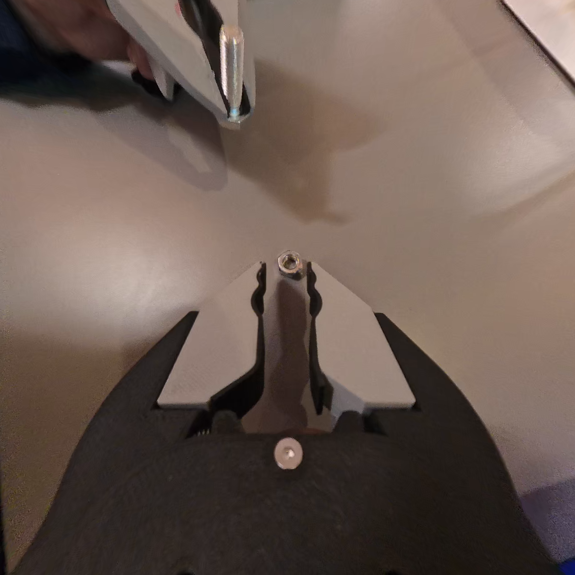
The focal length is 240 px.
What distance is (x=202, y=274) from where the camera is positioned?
0.565ft

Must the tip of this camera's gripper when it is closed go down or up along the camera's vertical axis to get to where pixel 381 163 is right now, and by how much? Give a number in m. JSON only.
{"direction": "up", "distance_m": 0.087}

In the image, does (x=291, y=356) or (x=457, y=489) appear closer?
(x=457, y=489)

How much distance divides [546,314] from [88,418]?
0.306 m

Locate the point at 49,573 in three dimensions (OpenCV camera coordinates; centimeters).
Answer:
(-3.7, 4.4, 3.7)

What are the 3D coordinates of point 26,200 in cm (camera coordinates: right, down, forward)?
(-20.2, -6.7, 18.7)

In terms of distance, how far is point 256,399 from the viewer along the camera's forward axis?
0.248 ft

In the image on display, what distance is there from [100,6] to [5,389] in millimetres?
238

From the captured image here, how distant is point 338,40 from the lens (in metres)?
0.235

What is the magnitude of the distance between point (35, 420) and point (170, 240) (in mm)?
137

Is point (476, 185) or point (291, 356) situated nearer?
point (291, 356)

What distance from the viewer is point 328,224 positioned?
0.183m

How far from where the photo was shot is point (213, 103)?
11.6cm

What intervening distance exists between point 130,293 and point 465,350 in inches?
9.05

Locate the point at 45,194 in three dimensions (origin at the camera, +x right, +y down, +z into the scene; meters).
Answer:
(-0.189, -0.073, 0.189)

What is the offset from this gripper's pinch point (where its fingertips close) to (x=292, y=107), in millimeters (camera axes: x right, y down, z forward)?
(5, -145, 61)

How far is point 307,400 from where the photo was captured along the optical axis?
15.1 centimetres

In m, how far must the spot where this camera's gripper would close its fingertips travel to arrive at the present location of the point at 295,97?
0.168

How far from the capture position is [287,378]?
0.506 ft

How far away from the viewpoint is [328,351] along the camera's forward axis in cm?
7.8

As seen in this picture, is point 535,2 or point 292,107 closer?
point 292,107

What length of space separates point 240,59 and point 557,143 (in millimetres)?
268

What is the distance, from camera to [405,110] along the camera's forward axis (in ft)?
0.697

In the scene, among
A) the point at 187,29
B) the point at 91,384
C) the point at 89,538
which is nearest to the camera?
the point at 89,538

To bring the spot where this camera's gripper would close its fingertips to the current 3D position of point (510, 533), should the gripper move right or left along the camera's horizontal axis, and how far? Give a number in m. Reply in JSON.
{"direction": "right", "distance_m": 0.040}

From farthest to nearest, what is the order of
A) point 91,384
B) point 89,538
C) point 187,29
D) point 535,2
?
point 535,2 > point 91,384 > point 187,29 > point 89,538

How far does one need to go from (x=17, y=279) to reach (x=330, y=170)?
0.243 metres
